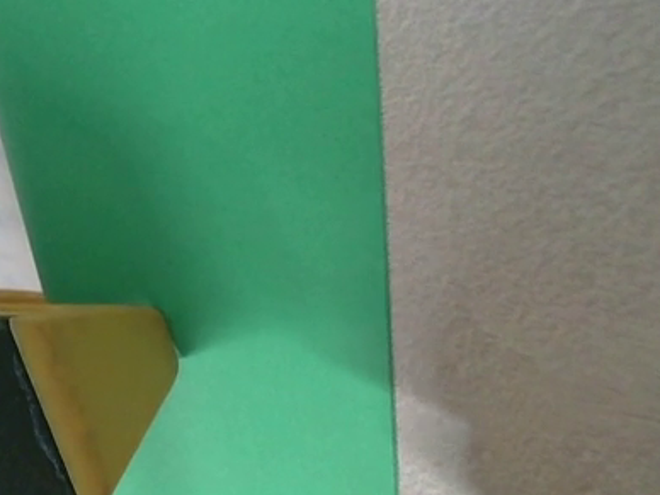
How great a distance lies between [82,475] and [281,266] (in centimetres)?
4.8

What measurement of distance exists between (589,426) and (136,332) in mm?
84

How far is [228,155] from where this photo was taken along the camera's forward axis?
0.366 feet

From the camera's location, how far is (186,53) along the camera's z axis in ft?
0.362

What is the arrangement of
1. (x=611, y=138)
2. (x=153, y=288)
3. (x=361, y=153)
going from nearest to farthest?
(x=611, y=138) → (x=361, y=153) → (x=153, y=288)

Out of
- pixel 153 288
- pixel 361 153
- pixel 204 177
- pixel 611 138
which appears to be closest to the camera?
pixel 611 138

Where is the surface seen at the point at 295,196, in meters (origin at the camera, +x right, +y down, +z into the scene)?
(-0.005, -0.008, 0.103)

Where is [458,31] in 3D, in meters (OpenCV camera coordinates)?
(0.014, -0.023, 0.075)

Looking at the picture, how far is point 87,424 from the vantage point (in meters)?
0.106

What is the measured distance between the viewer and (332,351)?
0.108 metres

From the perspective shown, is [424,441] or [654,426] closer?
[654,426]

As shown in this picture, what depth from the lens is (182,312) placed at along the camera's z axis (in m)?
0.137

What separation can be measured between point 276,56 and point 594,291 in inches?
2.09

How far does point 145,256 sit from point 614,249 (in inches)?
3.72

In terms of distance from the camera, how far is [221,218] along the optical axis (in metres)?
0.118

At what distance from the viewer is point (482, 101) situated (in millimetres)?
75

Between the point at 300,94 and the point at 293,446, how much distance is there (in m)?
0.067

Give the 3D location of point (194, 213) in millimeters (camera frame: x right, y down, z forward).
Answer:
(-25, -6, 123)

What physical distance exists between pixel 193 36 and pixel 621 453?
0.278 ft

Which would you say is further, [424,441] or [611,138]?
[424,441]

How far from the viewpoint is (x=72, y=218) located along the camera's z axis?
14.4 cm

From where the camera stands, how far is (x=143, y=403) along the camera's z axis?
123mm

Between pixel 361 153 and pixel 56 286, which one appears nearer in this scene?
pixel 361 153
